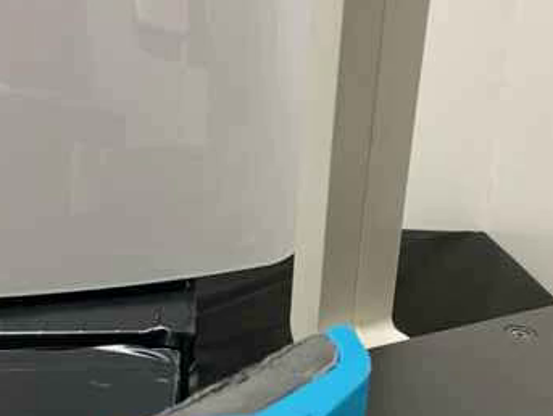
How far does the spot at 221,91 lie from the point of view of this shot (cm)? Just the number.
34.6
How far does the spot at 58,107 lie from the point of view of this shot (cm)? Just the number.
32.7
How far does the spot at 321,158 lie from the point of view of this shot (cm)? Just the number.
24.3
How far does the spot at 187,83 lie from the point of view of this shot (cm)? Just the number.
34.1
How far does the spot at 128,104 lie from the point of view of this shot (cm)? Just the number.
33.6
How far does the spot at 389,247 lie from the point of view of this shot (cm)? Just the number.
24.7
